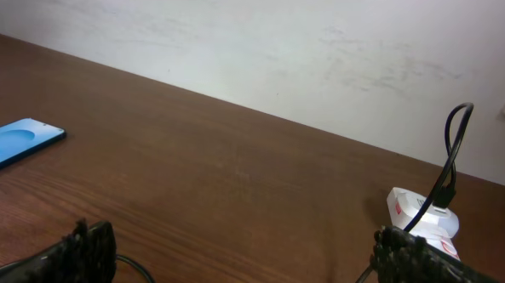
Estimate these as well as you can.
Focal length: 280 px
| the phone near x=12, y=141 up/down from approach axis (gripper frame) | down by 8.6 centimeters |
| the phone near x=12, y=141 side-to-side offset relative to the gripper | left by 31.5 centimeters |
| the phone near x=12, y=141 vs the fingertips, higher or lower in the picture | higher |
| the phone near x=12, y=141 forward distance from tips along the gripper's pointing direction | 25.2 centimeters |
